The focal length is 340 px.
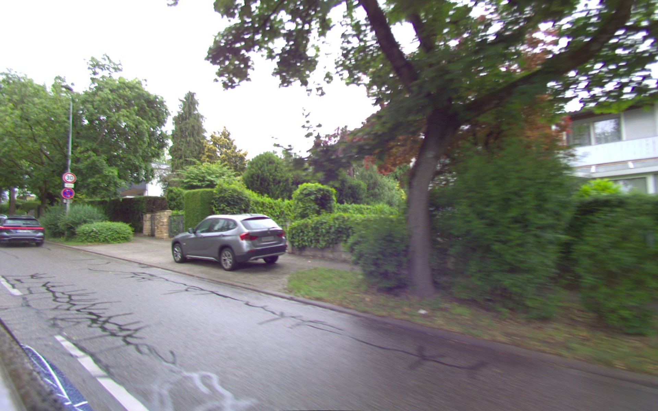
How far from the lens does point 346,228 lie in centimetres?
1100

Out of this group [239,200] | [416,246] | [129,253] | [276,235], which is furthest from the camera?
[239,200]

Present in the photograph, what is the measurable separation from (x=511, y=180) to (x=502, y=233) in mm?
720

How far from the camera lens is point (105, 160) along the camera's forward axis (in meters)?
19.9

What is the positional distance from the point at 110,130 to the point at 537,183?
87.1 feet

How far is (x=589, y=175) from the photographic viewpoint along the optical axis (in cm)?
475

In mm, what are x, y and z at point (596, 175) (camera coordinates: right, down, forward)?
(3825, -386, 4798)

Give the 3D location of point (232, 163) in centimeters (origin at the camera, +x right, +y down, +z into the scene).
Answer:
(-1157, -498, 4333)

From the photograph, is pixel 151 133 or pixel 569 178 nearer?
pixel 569 178

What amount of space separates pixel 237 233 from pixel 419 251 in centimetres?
525

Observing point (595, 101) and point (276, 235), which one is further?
point (276, 235)

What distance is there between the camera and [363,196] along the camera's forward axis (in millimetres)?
25594

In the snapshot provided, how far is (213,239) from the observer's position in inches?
392

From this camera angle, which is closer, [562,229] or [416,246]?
[562,229]

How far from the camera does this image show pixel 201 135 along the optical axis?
43401mm

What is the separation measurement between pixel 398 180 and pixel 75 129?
21.8 meters

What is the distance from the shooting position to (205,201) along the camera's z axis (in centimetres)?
1641

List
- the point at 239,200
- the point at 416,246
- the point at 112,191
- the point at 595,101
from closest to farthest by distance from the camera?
the point at 416,246 < the point at 595,101 < the point at 239,200 < the point at 112,191

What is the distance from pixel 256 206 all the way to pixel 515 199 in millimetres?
14945

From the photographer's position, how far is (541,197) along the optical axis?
4.54 metres

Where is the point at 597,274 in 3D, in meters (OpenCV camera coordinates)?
(3.56, 0.88, 4.44)

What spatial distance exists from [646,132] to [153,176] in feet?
89.4

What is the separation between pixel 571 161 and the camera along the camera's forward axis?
15.2ft
